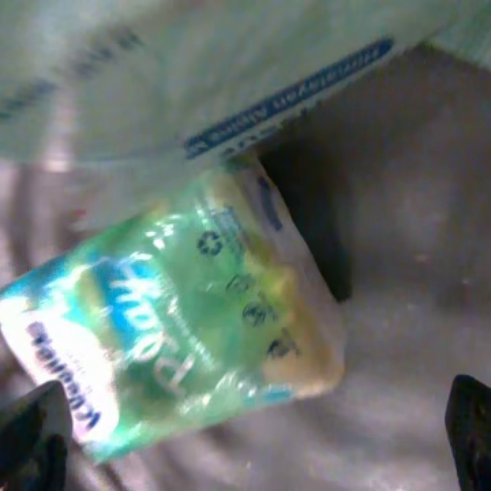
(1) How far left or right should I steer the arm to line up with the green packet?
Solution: left 0.016 metres
